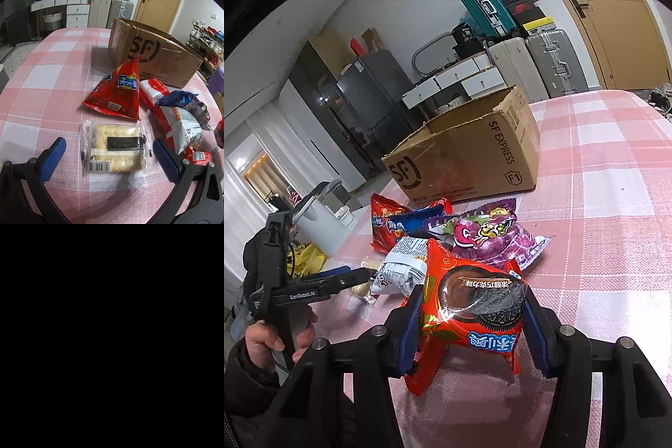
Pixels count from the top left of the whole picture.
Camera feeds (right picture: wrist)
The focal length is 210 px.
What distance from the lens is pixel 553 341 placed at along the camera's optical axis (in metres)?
0.065

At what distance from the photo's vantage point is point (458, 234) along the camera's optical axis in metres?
0.195

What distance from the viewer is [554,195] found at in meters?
0.226

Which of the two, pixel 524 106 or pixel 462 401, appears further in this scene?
pixel 524 106

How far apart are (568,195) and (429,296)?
0.637 ft

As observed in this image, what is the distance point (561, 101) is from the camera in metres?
0.448

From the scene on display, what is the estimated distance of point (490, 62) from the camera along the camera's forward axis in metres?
1.486

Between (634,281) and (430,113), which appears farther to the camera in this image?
(430,113)

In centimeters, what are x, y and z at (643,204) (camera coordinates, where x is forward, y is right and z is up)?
(14.5, 19.5, 2.5)

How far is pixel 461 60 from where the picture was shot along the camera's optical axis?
5.455ft

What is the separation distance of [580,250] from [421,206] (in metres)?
0.269

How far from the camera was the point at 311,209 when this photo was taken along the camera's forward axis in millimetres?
741

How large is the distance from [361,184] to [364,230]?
3.312 meters

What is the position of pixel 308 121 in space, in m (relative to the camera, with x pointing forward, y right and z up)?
(2.663, -2.365, 1.732)

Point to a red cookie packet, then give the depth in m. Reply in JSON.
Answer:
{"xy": [472, 314], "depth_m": 0.099}

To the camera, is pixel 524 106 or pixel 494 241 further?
pixel 524 106

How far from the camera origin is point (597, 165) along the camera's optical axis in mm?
218

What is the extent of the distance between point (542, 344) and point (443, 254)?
3.04 inches
